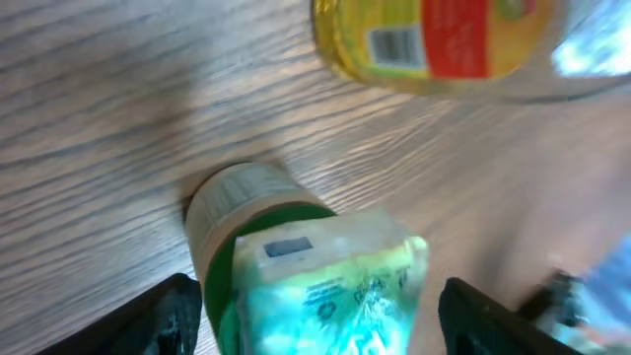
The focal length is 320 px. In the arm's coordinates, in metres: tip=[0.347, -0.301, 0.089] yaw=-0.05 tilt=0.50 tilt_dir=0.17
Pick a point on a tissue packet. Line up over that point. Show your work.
Tissue packet: pixel (330, 286)
Where the gripper would land: (313, 291)
Offset right in the picture ≈ -0.004 m
Offset up in the picture ≈ 0.015 m
Picture right, in the arm's axes = (cos(yaw), sin(yaw)) = (cos(-0.05), sin(-0.05)) = (0.999, -0.050)
Picture up, in the arm's axes = (-sin(yaw), cos(yaw)) = (0.050, 0.999)
Move = offset right * picture right + offset up * picture up = -0.004 * (0.999, -0.050) + 0.015 * (0.050, 0.999) = (-0.003, 0.015) m
New position = tip + move = (0.347, -0.301) + (-0.003, 0.015) = (0.344, -0.286) m
Distance to move = sqrt((-0.003)^2 + 0.015^2) = 0.015 m
Lined up already (within 0.02 m)? 0.015 < 0.02, so yes
